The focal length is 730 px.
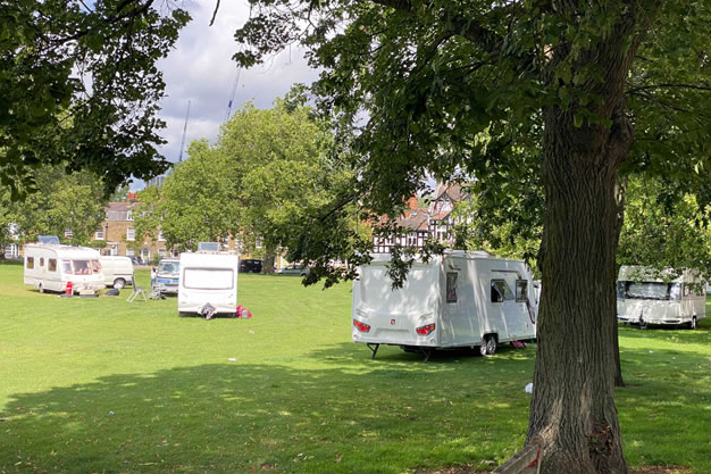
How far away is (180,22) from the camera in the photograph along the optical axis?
8.79m

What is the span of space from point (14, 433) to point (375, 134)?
251 inches

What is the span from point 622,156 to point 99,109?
5.41m

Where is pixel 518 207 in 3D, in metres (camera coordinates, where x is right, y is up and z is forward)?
(3.33, 0.60, 14.92)

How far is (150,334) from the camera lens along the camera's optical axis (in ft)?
81.2

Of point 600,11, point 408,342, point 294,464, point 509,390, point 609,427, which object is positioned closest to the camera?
point 600,11

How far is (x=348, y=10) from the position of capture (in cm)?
1138

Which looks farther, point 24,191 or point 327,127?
point 327,127

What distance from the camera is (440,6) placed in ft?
22.0

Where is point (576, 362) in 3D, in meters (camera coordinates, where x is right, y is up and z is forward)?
(1.90, -1.08, 6.29)

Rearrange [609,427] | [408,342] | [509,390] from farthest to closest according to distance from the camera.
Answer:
[408,342] > [509,390] > [609,427]

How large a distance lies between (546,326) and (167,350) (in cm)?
1622

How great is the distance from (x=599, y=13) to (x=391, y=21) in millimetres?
5051

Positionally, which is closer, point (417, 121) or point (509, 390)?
point (417, 121)

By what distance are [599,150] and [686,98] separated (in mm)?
2718

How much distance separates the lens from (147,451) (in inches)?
344

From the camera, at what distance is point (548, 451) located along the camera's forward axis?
20.5 feet

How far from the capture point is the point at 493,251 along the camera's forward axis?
31148 millimetres

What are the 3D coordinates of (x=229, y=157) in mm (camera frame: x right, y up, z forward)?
(-12815, 8119, 74639)

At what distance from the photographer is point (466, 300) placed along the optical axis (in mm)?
20059

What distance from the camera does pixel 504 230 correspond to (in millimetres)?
26413

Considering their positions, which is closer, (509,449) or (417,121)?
(417,121)

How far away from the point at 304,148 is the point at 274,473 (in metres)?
66.8
